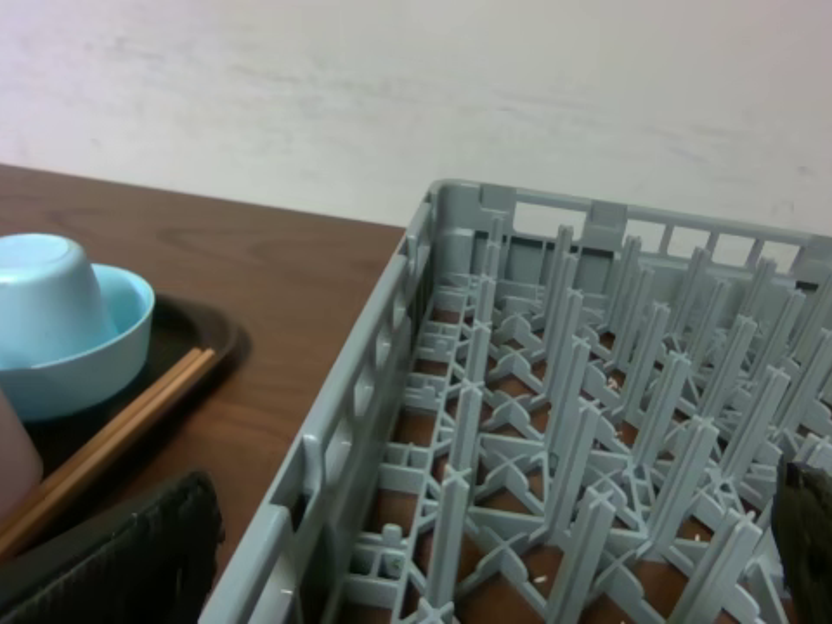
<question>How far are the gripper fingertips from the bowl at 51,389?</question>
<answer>Approximately 0.306 m.</answer>
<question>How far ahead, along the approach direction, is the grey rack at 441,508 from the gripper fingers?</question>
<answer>Approximately 0.094 m.</answer>
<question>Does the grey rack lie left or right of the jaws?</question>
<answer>Left.</answer>
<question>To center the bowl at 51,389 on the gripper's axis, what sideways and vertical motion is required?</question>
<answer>0.231 m left / 0.090 m down.</answer>
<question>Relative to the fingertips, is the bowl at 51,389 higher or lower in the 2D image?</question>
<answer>Higher.</answer>
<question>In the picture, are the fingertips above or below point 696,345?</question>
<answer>Below.</answer>
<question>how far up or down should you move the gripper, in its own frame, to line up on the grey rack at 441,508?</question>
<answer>0.090 m down.</answer>
